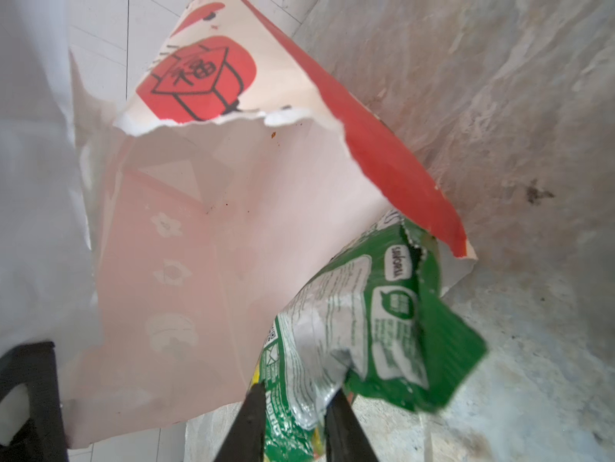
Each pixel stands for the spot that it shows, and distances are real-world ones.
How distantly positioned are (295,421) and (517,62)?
0.188 m

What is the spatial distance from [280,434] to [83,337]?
11.5cm

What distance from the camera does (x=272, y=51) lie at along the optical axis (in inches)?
3.27

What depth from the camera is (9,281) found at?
0.092 meters

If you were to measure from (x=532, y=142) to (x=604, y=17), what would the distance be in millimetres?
47

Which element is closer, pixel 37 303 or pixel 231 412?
pixel 37 303

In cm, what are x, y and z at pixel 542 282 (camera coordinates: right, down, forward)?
(10.1, 2.1, 11.6)

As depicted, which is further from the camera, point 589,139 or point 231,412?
point 231,412

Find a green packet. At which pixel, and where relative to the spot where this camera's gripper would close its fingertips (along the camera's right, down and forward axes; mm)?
(358, 320), offset (23, -28, -3)

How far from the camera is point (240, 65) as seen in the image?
3.14 inches

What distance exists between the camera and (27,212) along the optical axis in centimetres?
8.2

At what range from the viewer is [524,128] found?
0.434 ft

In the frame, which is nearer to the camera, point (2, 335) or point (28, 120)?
point (28, 120)

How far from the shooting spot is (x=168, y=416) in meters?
0.159

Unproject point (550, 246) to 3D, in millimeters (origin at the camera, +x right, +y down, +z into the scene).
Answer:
(104, 7, 116)

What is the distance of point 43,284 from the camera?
10.1 centimetres

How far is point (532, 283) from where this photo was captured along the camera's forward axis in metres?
0.118

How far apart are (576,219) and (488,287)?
4.1cm
